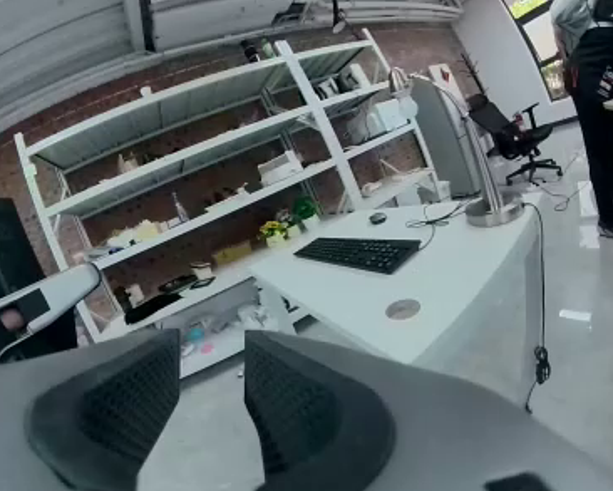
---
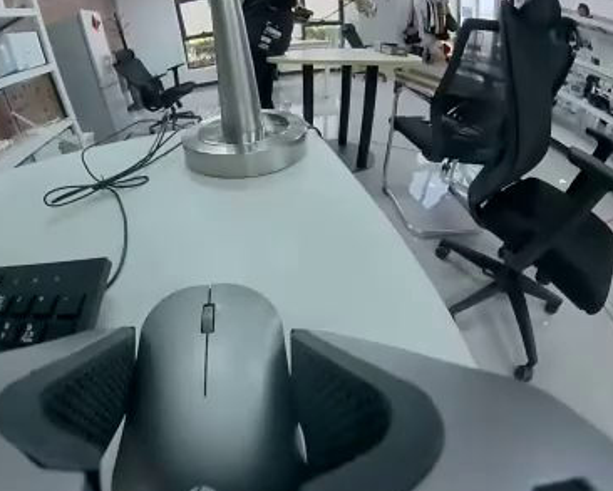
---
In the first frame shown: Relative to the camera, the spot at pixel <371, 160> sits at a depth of 288cm.
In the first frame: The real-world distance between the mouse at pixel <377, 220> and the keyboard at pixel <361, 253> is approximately 29cm.
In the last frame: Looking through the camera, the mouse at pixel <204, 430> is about 7cm away.
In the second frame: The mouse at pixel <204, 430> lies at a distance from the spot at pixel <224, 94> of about 28cm.
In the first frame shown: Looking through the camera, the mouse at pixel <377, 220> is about 98cm away.
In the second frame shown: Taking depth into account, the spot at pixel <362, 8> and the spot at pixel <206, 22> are 463cm apart.
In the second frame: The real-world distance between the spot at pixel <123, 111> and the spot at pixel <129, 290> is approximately 324cm.
